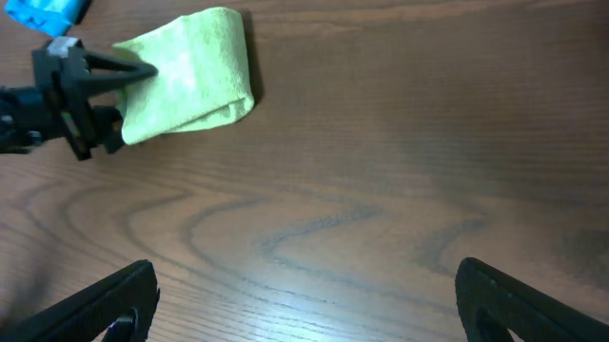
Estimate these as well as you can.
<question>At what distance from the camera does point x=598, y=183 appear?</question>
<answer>Point x=598, y=183 lies at roughly 21.3 centimeters from the camera.</answer>
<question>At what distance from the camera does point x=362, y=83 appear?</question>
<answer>Point x=362, y=83 lies at roughly 29.5 centimeters from the camera.</answer>
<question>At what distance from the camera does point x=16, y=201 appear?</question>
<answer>Point x=16, y=201 lies at roughly 44.5 centimeters from the camera.</answer>
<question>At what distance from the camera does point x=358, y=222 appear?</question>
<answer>Point x=358, y=222 lies at roughly 26.5 centimeters from the camera.</answer>
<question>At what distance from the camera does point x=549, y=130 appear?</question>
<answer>Point x=549, y=130 lies at roughly 23.0 centimeters from the camera.</answer>
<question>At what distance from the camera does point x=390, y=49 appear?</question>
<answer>Point x=390, y=49 lies at roughly 29.3 centimeters from the camera.</answer>
